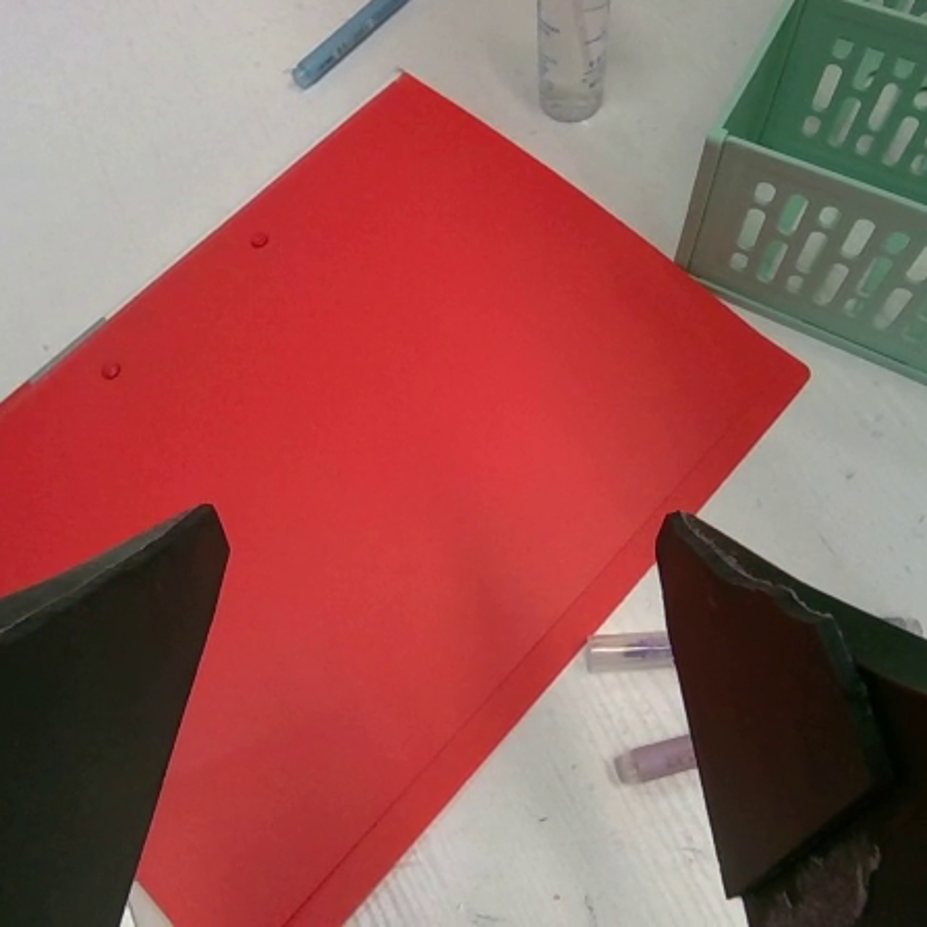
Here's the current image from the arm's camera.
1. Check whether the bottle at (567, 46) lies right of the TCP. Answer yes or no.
Yes
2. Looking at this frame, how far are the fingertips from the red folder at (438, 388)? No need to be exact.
194 mm
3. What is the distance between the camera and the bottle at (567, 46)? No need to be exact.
361 mm
